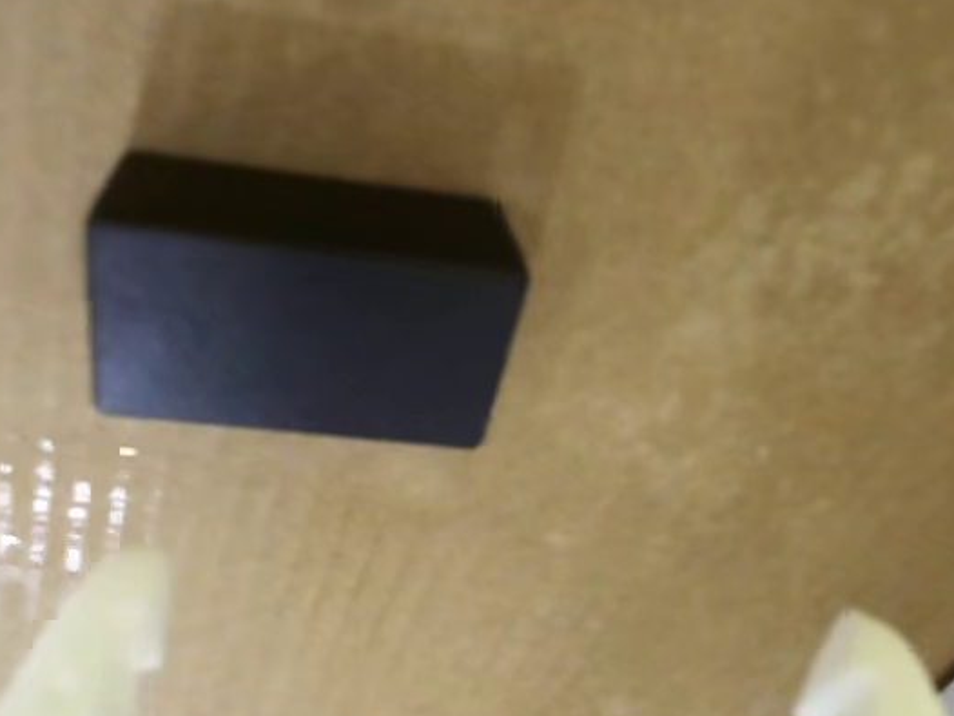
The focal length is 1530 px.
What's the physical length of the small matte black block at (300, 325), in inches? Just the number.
1.3
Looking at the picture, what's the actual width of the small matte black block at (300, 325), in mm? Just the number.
22
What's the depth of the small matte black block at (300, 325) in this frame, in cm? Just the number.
12.4
